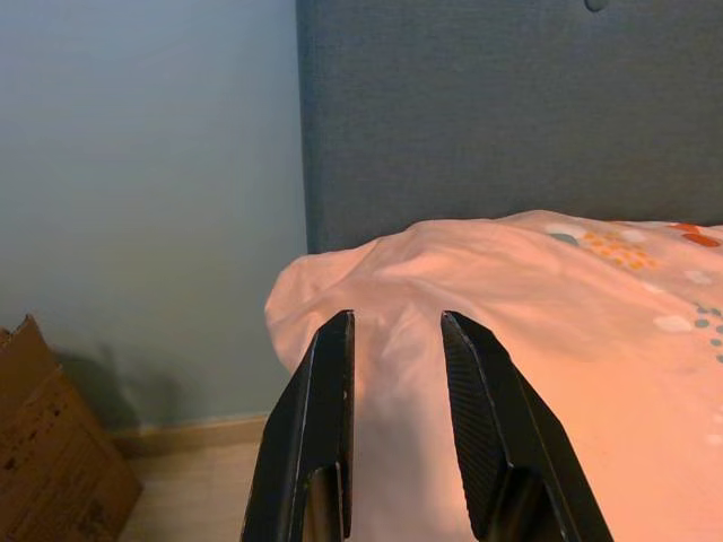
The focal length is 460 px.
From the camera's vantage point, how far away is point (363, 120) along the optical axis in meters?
0.381

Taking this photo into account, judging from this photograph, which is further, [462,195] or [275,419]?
[462,195]

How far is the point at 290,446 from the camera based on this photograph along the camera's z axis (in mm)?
71

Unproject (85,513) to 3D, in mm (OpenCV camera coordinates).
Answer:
(-375, 331, 618)

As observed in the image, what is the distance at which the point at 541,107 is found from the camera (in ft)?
1.313

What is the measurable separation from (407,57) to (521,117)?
0.119 m

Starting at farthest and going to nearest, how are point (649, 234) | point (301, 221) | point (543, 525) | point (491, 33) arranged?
1. point (301, 221)
2. point (649, 234)
3. point (491, 33)
4. point (543, 525)

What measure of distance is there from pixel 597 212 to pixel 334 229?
278mm

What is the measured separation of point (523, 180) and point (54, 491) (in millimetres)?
633

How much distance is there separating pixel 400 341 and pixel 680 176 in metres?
0.364

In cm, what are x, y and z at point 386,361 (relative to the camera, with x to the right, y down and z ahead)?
(1.7, 6.9, 33.7)

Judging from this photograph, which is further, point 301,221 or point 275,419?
point 301,221

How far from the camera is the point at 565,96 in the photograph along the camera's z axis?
39.8 cm

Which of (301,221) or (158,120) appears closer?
(158,120)

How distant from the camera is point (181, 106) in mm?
447

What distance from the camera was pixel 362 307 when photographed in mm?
391

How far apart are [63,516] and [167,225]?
385 millimetres

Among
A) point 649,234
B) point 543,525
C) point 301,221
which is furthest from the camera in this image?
point 301,221

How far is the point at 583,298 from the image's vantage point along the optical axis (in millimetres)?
336

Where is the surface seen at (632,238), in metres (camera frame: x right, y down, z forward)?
(0.235, -0.024, 0.405)

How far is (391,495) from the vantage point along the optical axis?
0.267 meters

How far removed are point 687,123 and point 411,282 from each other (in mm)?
316

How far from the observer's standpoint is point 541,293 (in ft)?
1.114
